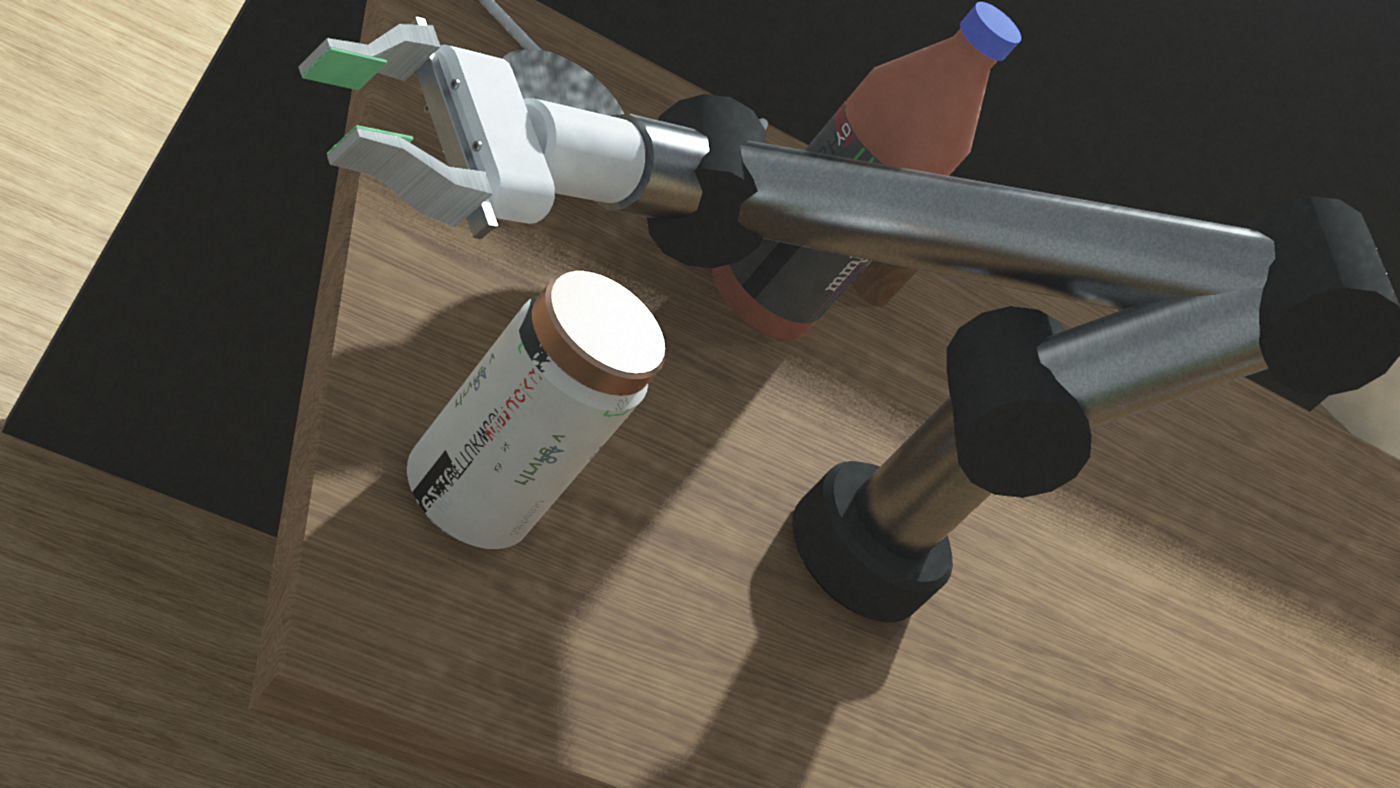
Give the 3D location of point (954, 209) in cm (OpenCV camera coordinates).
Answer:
(12.4, -9.0, 95.3)

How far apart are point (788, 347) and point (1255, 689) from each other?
35.2 cm

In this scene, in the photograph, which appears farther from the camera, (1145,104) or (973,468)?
(1145,104)

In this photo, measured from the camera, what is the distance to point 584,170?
0.935 metres

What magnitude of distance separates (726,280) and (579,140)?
208mm

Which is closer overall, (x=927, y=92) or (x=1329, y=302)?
(x=1329, y=302)

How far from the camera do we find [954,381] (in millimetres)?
949

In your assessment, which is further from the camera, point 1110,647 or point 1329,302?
point 1110,647

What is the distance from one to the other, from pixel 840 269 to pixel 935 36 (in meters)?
0.548

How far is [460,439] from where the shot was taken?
0.835 m

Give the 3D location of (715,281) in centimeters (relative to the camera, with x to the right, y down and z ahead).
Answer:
(0.9, -6.5, 112.2)

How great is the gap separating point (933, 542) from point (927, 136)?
0.706ft

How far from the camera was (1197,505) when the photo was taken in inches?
50.51

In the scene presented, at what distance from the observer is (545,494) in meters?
0.845

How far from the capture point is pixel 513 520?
0.852m

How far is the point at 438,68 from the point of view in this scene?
899 mm

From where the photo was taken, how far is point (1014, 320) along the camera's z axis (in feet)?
3.106
